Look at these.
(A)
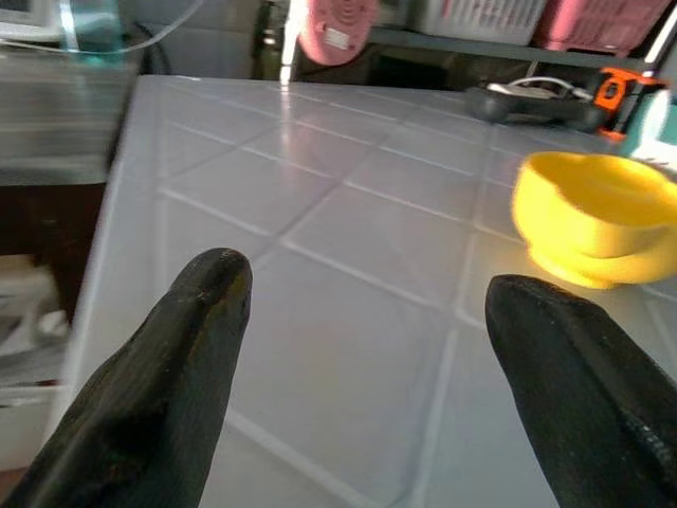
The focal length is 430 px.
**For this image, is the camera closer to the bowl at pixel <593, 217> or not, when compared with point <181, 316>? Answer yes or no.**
no

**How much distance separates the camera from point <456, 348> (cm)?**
20.0

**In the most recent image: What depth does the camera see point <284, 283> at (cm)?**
22.8

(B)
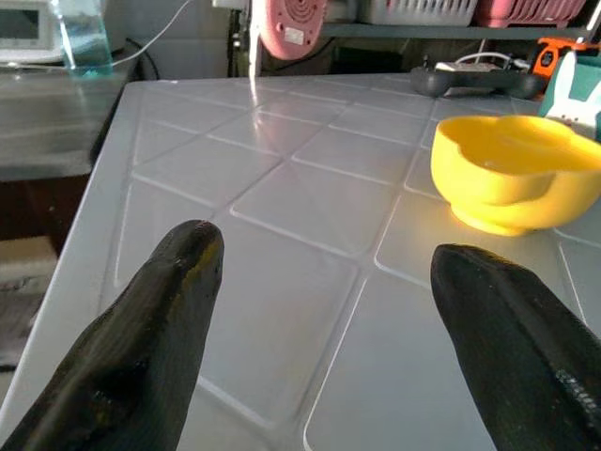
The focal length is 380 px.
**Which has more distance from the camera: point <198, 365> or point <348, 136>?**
point <348, 136>

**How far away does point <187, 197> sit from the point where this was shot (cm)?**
28.7

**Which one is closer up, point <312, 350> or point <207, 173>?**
point <312, 350>

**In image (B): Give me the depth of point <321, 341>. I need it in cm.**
17.2

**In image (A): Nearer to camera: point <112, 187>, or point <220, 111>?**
point <112, 187>

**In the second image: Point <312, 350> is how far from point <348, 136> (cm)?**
29.4

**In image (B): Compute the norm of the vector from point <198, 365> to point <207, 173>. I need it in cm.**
25.7

